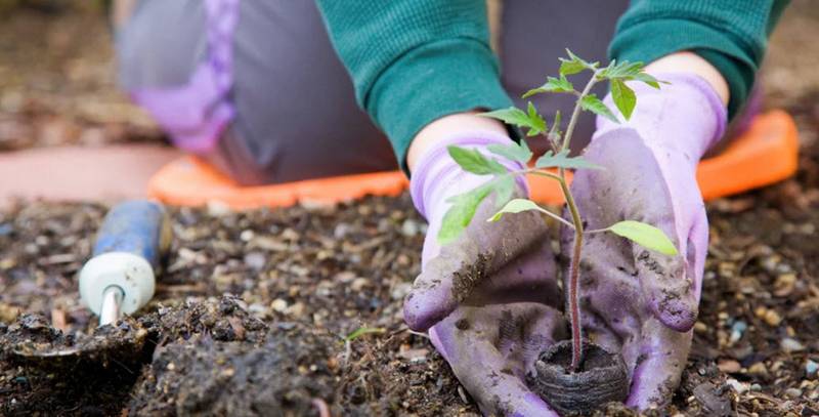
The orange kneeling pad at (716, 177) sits 117.4 centimetres from the camera.
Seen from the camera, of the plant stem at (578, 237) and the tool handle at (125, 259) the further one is the tool handle.
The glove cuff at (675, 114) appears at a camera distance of 85.7 centimetres.
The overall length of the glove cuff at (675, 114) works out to 8.1 centimetres.
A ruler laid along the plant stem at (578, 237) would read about 16.0 centimetres.
